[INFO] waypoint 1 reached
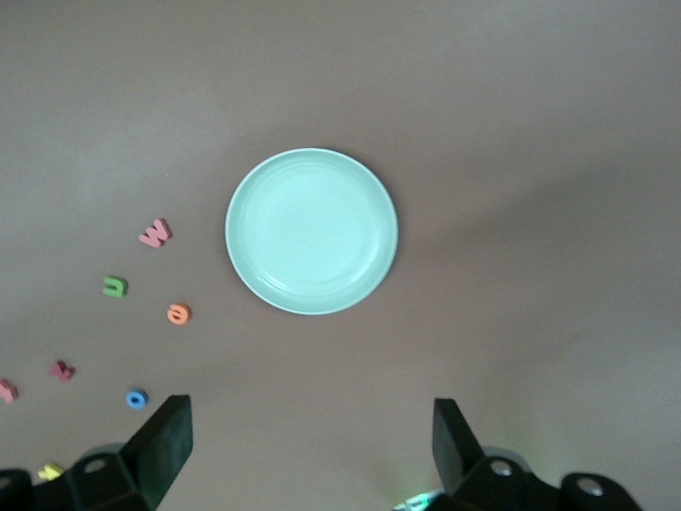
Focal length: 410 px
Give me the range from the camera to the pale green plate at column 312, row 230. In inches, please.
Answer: 19.7
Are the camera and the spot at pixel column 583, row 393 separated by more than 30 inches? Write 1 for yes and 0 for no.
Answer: 0
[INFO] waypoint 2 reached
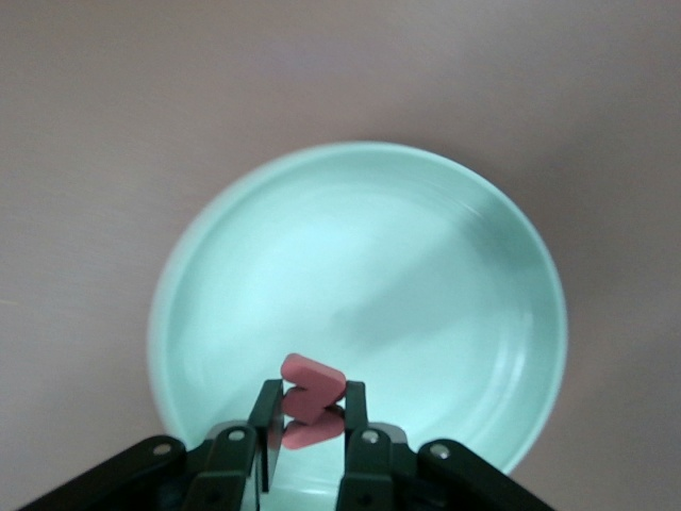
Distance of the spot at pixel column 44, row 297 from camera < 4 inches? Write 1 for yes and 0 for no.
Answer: 0
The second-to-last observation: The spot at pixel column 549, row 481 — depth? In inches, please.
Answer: 24.4
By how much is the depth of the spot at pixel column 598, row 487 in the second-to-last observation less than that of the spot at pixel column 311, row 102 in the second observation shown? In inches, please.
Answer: 4.4
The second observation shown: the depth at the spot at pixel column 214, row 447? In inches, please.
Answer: 4.5
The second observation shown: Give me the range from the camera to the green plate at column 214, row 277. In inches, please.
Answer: 7.9
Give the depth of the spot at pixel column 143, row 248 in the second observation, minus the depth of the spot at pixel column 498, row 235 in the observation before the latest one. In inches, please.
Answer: -11.8
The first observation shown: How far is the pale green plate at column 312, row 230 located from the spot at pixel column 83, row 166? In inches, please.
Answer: 10.9
